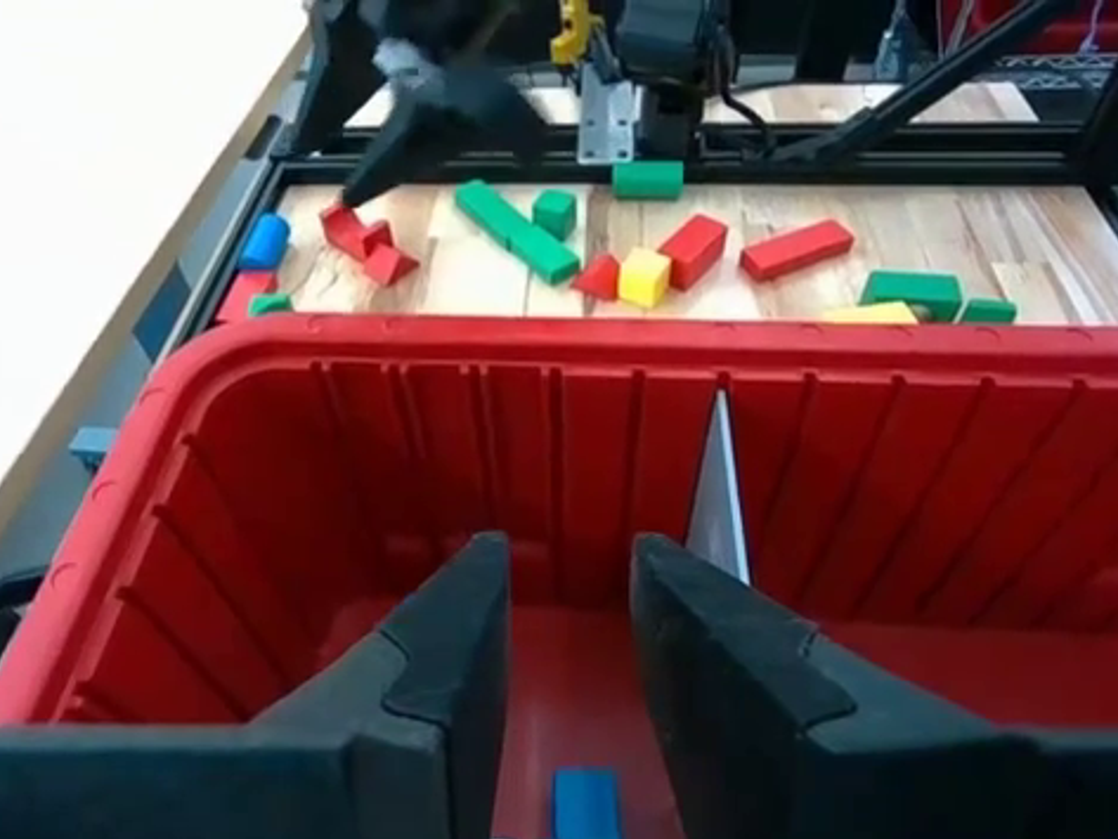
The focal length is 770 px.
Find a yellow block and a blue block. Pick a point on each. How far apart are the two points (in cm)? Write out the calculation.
Yellow block: pixel (648, 268), depth ~ 58.4 cm
Blue block: pixel (585, 788), depth ~ 34.2 cm
Offset across the image ~ 29.4 cm
Depth offset = 58.4 - 34.2 = 24.2 cm
Total distance = sqrt(offset across the image**2 + depth offset**2) = sqrt(29.4**2 + 24.2**2) = 38.1 cm
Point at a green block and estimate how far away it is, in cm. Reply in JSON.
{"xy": [923, 287], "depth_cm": 55.4}
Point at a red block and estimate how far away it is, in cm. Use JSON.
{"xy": [795, 249], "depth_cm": 60.9}
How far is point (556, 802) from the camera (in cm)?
34.1
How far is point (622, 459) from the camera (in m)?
0.329
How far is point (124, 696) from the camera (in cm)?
24.6
